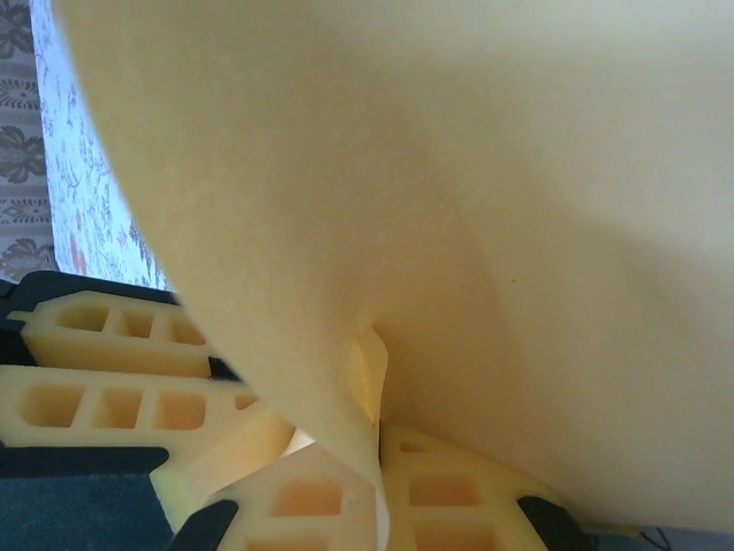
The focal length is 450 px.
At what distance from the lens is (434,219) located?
0.073 m

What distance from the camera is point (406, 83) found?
69 mm

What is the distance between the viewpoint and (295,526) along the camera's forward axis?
0.187 feet

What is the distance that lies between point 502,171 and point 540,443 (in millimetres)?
42

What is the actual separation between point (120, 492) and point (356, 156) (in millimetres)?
72

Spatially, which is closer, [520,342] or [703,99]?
[703,99]

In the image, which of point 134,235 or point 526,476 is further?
point 134,235

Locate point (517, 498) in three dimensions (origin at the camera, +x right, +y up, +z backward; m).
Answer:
(0.021, -0.031, -0.061)

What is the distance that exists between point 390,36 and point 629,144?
0.124 feet

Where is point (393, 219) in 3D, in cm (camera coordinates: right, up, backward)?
(0.4, 0.9, -7.5)

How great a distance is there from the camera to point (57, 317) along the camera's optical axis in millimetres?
104

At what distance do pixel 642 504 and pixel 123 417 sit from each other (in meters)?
0.095

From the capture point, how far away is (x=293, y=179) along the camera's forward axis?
70mm

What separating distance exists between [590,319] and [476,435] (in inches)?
1.22

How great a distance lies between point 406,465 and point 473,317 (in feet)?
0.085

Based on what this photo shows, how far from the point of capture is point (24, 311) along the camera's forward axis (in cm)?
10.2

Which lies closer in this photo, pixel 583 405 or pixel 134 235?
pixel 583 405

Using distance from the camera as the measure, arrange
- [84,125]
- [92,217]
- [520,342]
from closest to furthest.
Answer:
[520,342] < [84,125] < [92,217]

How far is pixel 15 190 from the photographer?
55.9cm

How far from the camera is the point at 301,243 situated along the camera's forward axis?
71 mm

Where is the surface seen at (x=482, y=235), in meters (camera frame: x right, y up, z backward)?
(0.018, 0.006, -0.069)

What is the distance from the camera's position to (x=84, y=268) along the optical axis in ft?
1.249

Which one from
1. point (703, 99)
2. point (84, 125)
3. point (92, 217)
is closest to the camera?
point (703, 99)
